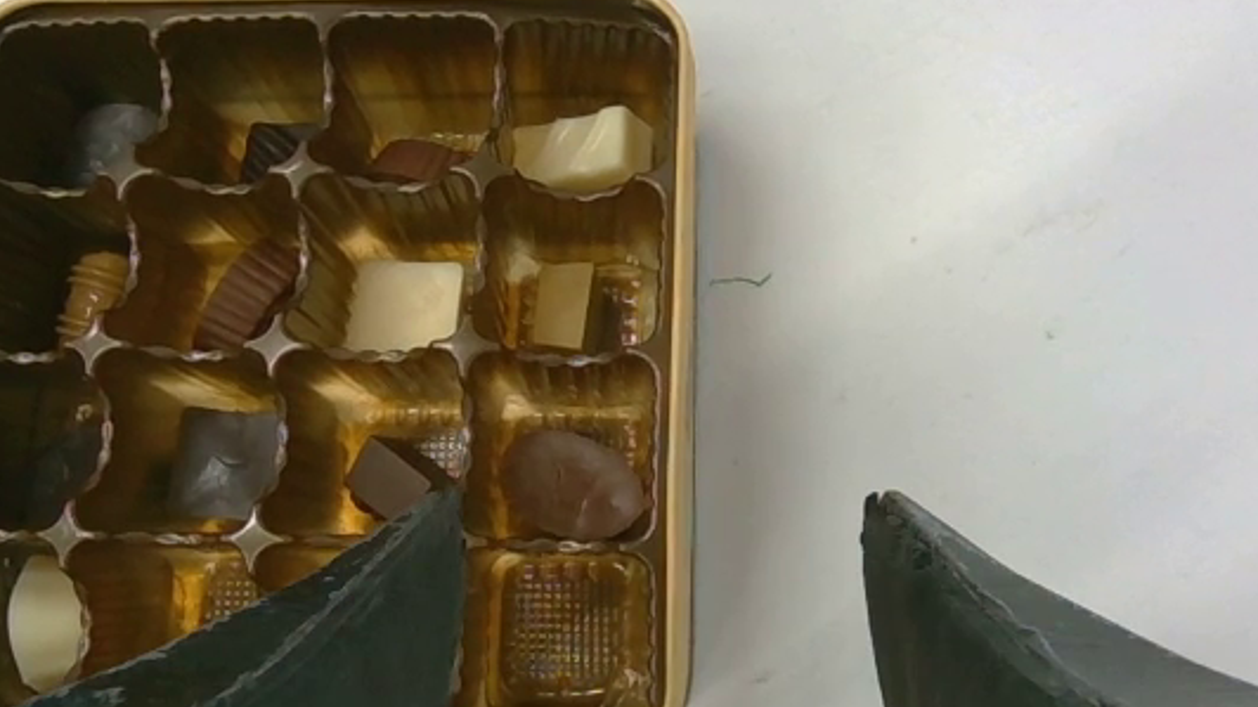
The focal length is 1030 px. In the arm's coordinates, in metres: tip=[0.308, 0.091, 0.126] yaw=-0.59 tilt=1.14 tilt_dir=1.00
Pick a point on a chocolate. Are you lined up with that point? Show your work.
Chocolate: pixel (575, 493)
Where the gripper would land if lowered vertically: (673, 556)
Gap right in the picture ~ -0.024 m
Gap up in the picture ~ 0.019 m
Picture right, in the arm's axes = (cos(yaw), sin(yaw)) = (cos(-0.59), sin(-0.59)) = (0.831, -0.556)
Picture up, in the arm's axes = (-sin(yaw), cos(yaw)) = (0.556, 0.831)
Move = gap right * picture right + gap up * picture up = -0.024 * (0.831, -0.556) + 0.019 * (0.556, 0.831) = (-0.009, 0.029) m
Target = tip + move = (0.308, 0.091) + (-0.009, 0.029) = (0.299, 0.120) m
Distance to move = sqrt((-0.009)**2 + 0.029**2) = 0.030 m
Lined up (within 0.02 m)? 0.030 >= 0.02, so no
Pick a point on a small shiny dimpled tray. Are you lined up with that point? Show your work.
Small shiny dimpled tray: pixel (303, 268)
Where the gripper would land if lowered vertically: (673, 556)
Gap right in the picture ~ -0.087 m
Gap up in the picture ~ 0.068 m
Picture right, in the arm's axes = (cos(yaw), sin(yaw)) = (cos(-0.59), sin(-0.59)) = (0.831, -0.556)
Picture up, in the arm's axes = (-sin(yaw), cos(yaw)) = (0.556, 0.831)
Move = gap right * picture right + gap up * picture up = -0.087 * (0.831, -0.556) + 0.068 * (0.556, 0.831) = (-0.034, 0.105) m
Target = tip + move = (0.308, 0.091) + (-0.034, 0.105) = (0.274, 0.196) m
Distance to move = sqrt((-0.034)**2 + 0.105**2) = 0.110 m
Lined up (within 0.02 m)? 0.110 >= 0.02, so no
